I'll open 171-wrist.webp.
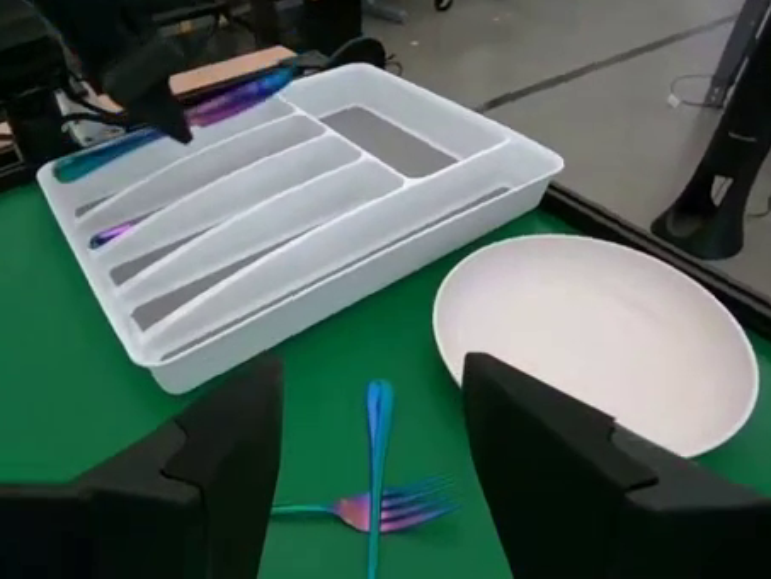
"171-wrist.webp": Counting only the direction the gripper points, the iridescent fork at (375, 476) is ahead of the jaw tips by 16 cm.
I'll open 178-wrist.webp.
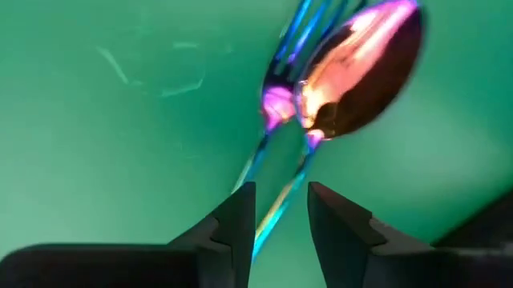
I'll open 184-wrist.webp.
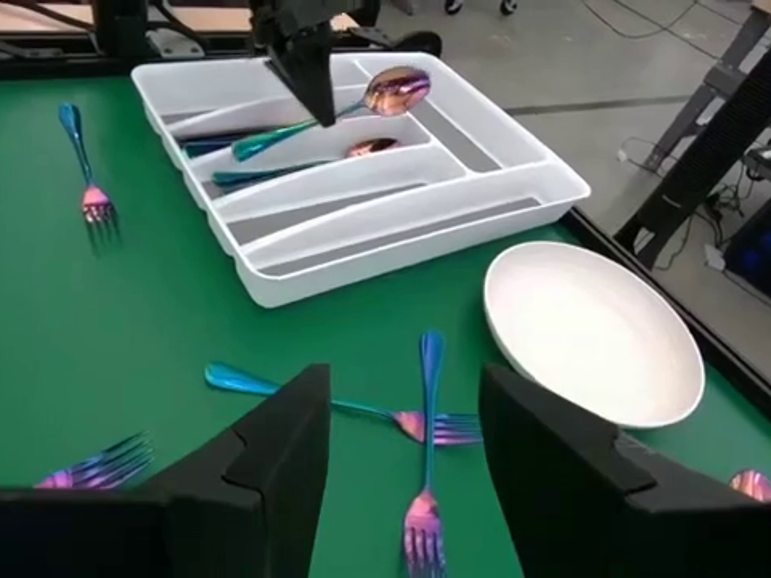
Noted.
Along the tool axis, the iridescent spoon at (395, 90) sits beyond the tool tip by 39 cm.
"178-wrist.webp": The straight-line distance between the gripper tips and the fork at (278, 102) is 4 cm.
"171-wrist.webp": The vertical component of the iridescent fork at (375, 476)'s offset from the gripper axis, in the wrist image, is 16 cm down.
